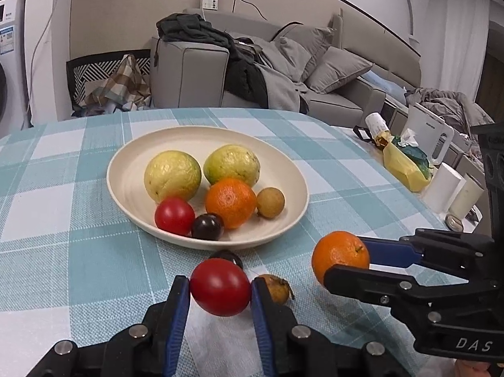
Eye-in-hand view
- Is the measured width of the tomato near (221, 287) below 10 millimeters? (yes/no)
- no
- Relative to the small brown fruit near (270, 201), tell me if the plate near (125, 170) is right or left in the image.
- left
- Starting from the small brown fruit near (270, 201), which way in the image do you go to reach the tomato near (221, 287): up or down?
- down
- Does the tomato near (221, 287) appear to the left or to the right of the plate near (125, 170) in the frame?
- right
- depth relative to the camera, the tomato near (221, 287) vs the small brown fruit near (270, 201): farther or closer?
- closer
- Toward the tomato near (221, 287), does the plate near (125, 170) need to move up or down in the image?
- down
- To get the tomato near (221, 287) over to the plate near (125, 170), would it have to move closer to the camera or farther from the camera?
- farther
